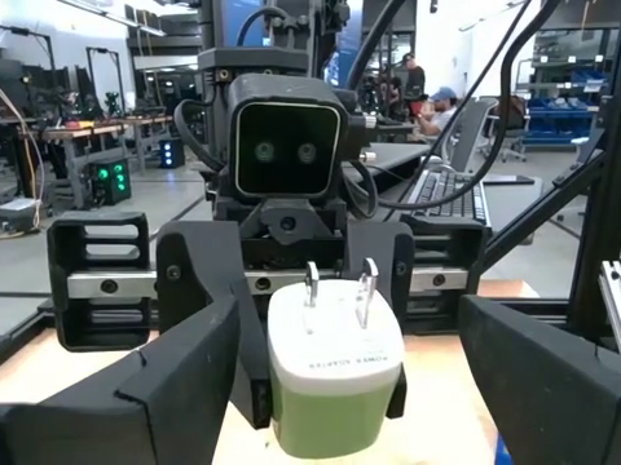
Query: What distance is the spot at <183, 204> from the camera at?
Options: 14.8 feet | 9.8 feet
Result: 14.8 feet
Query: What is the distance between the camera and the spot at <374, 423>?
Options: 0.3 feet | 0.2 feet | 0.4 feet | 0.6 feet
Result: 0.3 feet
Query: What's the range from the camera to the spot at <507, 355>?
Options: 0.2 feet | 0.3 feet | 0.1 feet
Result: 0.3 feet
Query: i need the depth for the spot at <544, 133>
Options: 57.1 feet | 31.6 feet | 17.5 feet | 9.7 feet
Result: 17.5 feet
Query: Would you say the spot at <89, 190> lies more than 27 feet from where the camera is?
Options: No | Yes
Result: No
